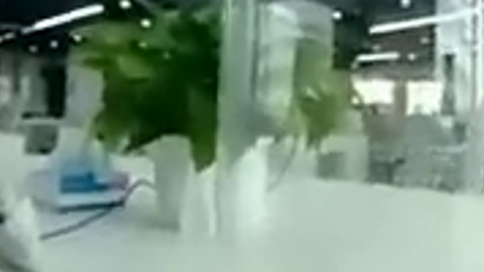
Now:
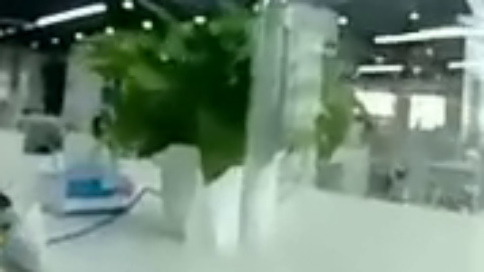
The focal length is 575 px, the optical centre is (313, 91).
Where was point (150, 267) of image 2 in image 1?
[145, 259]
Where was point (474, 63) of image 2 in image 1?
[450, 30]
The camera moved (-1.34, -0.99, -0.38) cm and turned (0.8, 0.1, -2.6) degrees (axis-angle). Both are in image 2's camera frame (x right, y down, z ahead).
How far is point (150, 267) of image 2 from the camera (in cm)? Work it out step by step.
Match in image 1: (145, 259)
Lens distortion: too large to triangulate
Depth by eye ≈ 57.5 cm
